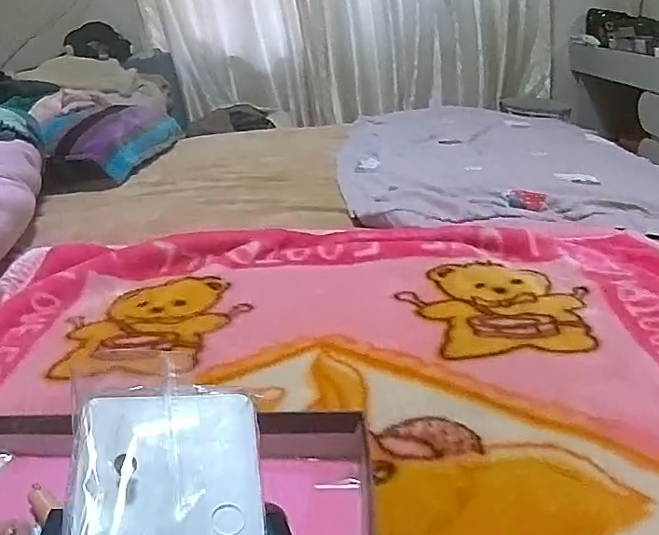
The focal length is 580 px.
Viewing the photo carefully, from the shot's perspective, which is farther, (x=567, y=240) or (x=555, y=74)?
(x=555, y=74)

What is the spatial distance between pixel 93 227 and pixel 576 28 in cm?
271.9

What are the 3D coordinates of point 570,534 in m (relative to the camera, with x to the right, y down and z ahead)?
(0.162, 0.151, 0.309)

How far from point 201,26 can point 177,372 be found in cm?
249.9

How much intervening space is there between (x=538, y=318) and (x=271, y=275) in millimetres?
316

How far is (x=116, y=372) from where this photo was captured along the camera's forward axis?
1.667 feet

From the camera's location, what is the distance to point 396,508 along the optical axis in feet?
1.127

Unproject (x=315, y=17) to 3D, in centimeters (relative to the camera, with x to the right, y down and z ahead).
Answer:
(0.4, -119.0, 255.0)

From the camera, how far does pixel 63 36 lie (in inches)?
98.18

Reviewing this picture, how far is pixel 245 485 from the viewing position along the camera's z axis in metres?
0.108

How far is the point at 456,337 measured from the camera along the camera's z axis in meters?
0.534

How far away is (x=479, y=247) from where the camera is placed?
72.2 cm

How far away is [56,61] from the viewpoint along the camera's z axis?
2.240m

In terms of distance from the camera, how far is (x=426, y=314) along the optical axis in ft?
1.898

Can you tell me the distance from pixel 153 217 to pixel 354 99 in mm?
1918

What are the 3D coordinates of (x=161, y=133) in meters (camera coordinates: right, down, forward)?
(-0.456, -0.394, 1.561)

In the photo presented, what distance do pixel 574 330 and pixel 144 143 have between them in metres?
1.220

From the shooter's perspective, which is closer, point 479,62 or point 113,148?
point 113,148

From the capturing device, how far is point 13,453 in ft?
1.285

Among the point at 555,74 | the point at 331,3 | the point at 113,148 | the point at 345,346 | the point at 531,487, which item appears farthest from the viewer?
the point at 555,74

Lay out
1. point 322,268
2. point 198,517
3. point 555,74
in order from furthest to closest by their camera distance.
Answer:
point 555,74, point 322,268, point 198,517

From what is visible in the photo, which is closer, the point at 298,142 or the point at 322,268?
the point at 322,268

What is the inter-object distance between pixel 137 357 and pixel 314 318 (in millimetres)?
183
